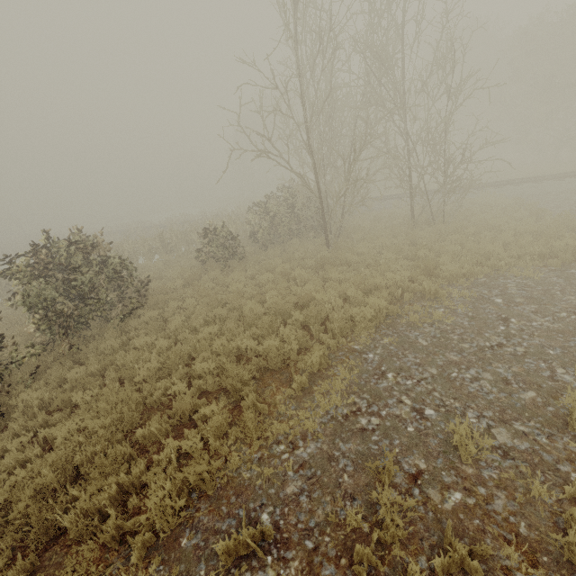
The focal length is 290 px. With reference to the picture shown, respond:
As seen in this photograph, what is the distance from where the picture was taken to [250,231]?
55.7ft

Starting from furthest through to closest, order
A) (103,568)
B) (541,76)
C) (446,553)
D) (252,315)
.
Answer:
(541,76) > (252,315) > (103,568) > (446,553)

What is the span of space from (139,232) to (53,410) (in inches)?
987

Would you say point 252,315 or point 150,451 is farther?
point 252,315

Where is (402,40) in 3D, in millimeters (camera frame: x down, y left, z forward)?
(-10502, -4878, 12242)

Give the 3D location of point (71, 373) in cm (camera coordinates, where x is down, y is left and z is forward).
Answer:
(219, 550, 732)

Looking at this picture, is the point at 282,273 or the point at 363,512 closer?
the point at 363,512

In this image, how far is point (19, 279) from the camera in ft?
26.4

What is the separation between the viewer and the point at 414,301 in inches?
333

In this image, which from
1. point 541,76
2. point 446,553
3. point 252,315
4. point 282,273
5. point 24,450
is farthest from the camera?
point 541,76

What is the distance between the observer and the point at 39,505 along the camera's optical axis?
12.9 ft

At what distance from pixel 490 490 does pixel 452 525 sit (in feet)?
2.33

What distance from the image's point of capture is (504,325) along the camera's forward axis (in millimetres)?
6676

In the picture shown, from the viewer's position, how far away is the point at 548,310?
6922 mm

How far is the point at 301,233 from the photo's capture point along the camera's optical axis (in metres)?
17.1

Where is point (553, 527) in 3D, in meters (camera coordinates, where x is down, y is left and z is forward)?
(2.67, -2.97, 3.21)

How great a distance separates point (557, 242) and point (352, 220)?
35.9 ft

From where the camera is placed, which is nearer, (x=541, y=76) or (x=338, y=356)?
(x=338, y=356)

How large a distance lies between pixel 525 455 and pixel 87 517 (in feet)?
20.3

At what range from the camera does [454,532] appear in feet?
10.9

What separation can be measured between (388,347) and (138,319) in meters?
7.87

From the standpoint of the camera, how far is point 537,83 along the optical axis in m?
22.9

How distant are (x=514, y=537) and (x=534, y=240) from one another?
11210mm
